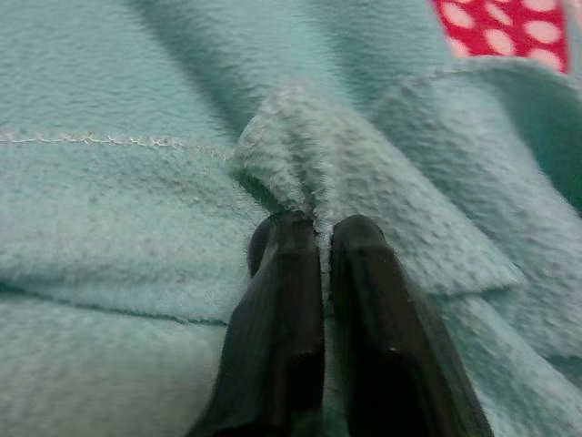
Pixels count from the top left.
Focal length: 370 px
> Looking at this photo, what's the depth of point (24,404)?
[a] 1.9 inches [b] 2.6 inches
b
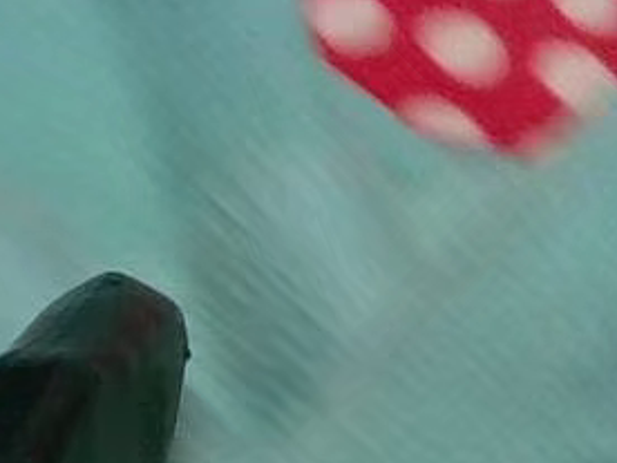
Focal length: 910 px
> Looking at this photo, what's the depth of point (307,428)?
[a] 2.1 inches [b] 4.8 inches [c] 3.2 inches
b
